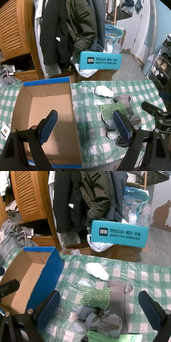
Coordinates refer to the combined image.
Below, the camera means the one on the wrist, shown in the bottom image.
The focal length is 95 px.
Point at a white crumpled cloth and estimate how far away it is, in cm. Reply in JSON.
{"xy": [97, 271], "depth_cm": 34.7}
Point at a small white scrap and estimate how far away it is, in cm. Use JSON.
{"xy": [84, 283], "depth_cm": 33.8}
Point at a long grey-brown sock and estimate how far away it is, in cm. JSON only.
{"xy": [121, 300], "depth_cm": 27.4}
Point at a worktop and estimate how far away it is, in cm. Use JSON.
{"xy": [164, 276], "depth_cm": 35.0}
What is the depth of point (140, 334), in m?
0.229
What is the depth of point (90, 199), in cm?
52.9
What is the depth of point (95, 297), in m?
0.279
